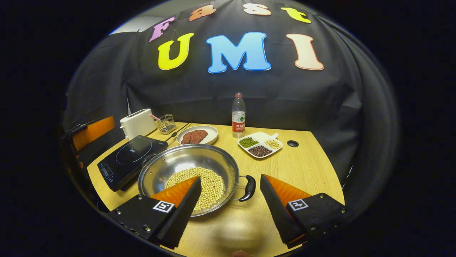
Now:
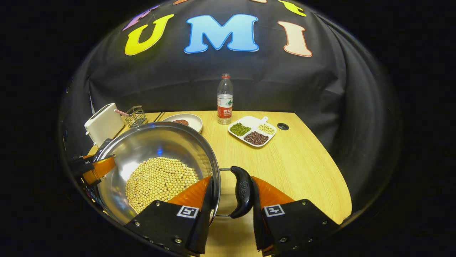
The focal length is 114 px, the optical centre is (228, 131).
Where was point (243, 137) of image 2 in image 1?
[247, 149]
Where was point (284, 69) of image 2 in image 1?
[297, 86]
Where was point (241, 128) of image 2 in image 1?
[250, 142]
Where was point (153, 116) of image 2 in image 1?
[181, 124]
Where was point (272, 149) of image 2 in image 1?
[272, 162]
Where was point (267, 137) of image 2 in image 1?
[270, 151]
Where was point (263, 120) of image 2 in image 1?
[273, 136]
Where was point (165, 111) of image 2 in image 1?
[191, 122]
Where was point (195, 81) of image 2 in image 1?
[218, 98]
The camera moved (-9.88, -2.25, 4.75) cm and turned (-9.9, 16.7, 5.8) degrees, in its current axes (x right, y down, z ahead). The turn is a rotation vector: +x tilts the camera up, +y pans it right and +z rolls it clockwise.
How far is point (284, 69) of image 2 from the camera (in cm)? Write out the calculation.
Match in image 1: (297, 86)
Lens distortion: too large to triangulate
Depth ≈ 44.0 cm
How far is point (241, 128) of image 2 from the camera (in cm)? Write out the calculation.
Match in image 1: (250, 142)
Lens distortion: small
With the camera's turn undone = (250, 142) rotated by (9.9, -16.7, -5.8) degrees = (216, 122)
Disparity in x = 216 - 241 = -25 px
Pixels from centre = 216 - 228 = -12 px
Depth = (focal length * move right - pixels from centre * move ahead) / disparity = (114 * (-9.88) - (-12) * 4.75) / (-25) = (-1126.32 - (-57)) / (-25) = -1069.32 / (-25) = 42.8 cm
